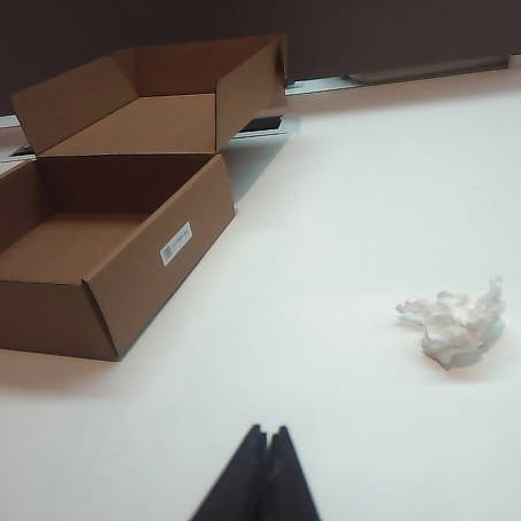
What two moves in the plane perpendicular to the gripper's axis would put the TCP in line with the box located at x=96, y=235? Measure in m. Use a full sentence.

The alignment correction needed for the box located at x=96, y=235 in gripper coordinates is 0.198 m left and 0.156 m down.

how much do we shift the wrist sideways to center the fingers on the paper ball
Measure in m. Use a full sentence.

Laterally, the paper ball lies away from the gripper tips by 0.086 m right.

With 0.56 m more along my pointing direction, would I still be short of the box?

no

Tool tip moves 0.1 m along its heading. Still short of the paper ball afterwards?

yes

